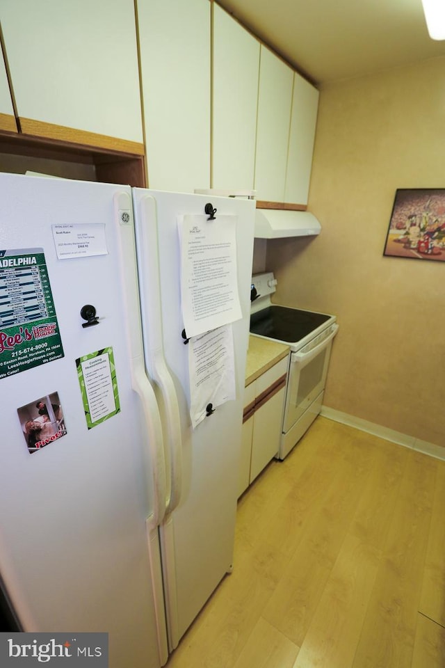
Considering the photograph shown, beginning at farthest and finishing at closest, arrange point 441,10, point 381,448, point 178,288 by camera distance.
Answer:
point 381,448 > point 441,10 > point 178,288

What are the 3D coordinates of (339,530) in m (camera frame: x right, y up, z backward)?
(0.68, -1.15, -1.81)

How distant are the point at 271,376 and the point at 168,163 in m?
1.20

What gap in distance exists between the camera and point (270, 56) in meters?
1.60

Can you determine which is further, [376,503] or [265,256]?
[265,256]

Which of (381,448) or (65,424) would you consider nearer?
(65,424)

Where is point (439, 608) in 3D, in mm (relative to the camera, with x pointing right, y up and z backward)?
(1017, -1289, -1457)

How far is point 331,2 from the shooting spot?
1314 millimetres

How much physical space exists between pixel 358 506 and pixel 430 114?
8.06 feet

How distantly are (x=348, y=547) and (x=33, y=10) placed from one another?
2490 millimetres

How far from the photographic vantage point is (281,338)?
2047 mm

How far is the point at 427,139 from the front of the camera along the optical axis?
192 centimetres

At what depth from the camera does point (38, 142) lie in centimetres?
87

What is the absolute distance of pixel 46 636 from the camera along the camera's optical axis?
0.70 meters

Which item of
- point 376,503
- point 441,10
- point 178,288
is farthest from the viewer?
point 376,503

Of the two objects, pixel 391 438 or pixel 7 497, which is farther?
pixel 391 438

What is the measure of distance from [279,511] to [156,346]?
5.40ft

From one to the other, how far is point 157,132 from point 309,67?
1430 millimetres

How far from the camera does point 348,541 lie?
5.74 feet

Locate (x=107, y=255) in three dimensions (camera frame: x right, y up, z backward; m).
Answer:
(-0.24, 0.16, -0.64)

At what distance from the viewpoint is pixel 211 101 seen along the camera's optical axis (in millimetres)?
1329

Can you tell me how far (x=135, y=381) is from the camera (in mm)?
750

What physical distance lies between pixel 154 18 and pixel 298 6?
732 mm
